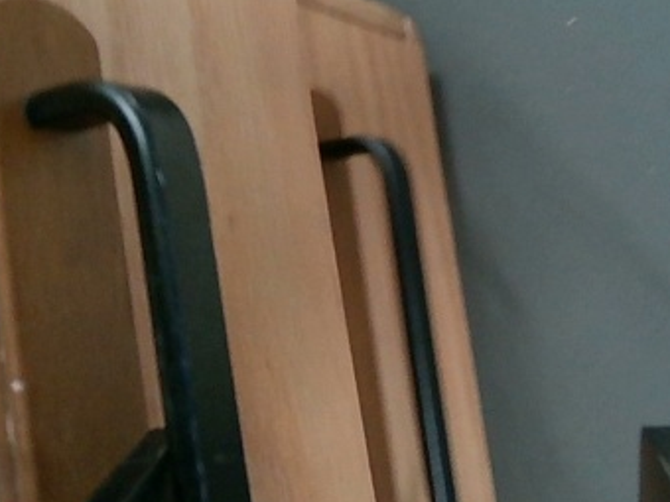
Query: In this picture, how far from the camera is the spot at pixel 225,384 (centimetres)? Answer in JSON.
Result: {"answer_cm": 15.0}
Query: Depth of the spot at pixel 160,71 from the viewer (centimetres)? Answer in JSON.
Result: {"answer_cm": 21.9}
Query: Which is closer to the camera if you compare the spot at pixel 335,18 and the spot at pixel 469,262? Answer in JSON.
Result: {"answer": "spot at pixel 335,18"}
